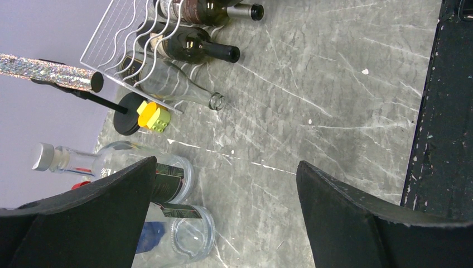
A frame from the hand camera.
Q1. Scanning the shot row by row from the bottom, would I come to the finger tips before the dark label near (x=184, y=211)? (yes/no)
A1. no

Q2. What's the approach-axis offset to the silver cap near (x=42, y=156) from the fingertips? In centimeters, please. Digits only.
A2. 7.1

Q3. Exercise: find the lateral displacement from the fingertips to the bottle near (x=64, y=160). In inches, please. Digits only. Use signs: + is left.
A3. 8.2

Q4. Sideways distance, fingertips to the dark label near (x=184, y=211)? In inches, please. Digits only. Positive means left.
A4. 2.8

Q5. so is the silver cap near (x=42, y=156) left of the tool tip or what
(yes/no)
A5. yes

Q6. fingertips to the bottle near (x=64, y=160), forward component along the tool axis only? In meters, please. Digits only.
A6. 0.081

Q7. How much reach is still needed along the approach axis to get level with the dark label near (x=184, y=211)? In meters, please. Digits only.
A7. 0.058

